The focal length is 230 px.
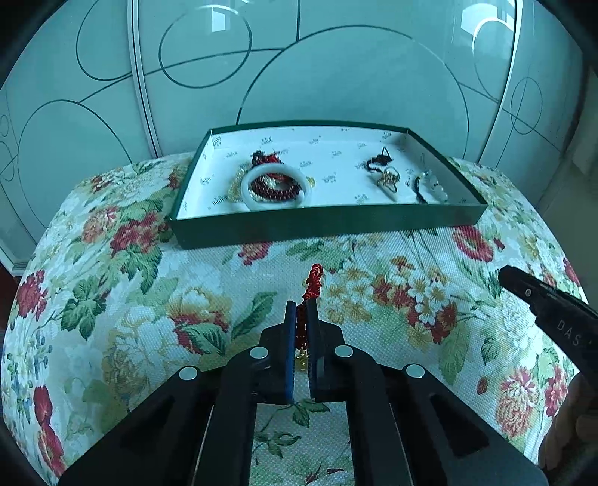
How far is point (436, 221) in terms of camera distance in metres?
0.209

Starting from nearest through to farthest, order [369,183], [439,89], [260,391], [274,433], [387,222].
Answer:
1. [260,391]
2. [274,433]
3. [387,222]
4. [369,183]
5. [439,89]

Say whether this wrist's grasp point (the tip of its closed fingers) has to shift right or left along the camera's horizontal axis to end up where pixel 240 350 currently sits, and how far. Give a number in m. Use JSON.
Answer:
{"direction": "left", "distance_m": 0.040}

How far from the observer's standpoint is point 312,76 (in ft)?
0.935

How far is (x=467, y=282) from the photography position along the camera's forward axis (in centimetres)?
17.4

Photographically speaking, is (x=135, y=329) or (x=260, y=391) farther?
(x=135, y=329)

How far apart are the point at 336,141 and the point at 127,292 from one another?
0.345 meters

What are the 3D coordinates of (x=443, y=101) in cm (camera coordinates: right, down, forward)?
(27.7, -29.1, 31.3)

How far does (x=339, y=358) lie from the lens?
7.3 cm

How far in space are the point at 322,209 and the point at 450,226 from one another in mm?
161

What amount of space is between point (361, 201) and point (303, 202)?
65 mm

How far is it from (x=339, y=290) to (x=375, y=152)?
0.250 m

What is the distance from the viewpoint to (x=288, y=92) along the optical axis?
30.4 centimetres

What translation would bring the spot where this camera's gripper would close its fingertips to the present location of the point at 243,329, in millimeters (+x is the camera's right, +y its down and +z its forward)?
(-39, 19, 15)

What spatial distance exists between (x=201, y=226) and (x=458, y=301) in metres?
0.223

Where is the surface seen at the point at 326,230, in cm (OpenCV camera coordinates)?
(2.2, -1.7, 19.5)

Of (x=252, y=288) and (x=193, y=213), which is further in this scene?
(x=193, y=213)

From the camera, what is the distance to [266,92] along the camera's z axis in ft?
0.986

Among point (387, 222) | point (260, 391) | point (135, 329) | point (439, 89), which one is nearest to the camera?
point (260, 391)

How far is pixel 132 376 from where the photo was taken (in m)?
0.111

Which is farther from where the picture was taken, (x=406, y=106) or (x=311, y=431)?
(x=406, y=106)

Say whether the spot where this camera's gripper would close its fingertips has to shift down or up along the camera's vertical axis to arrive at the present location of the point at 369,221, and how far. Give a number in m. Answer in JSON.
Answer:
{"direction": "up", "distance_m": 0.060}

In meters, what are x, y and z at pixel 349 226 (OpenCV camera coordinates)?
(0.042, -0.020, 0.195)

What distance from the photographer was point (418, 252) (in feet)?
0.643

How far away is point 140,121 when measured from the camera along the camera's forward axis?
0.285 m

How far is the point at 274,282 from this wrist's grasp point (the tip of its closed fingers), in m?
0.046
